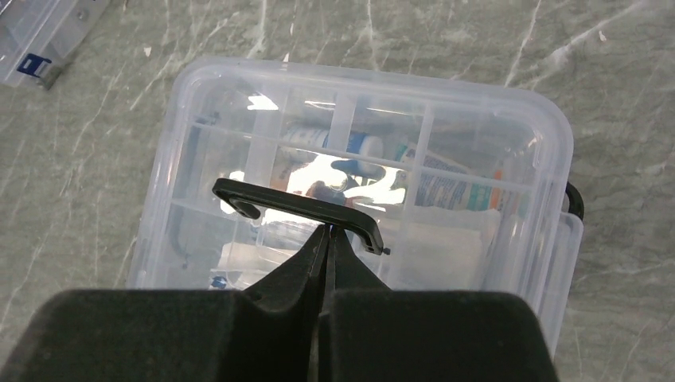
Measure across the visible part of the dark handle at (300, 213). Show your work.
Physical span: about 7.4 cm
Edges: (212, 188), (380, 236)
Span in pixels = sqrt((380 - 212)^2 + (236 - 188)^2) = 175 px
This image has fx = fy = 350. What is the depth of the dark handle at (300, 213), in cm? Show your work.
Distance = focal length * physical span / span in pixels = 350 * 7.4 / 175 = 14.8 cm
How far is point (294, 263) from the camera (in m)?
0.099
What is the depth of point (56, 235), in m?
0.423
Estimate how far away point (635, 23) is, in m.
0.246
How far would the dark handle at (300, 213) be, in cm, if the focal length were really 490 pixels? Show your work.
Distance = focal length * physical span / span in pixels = 490 * 7.4 / 175 = 20.7 cm
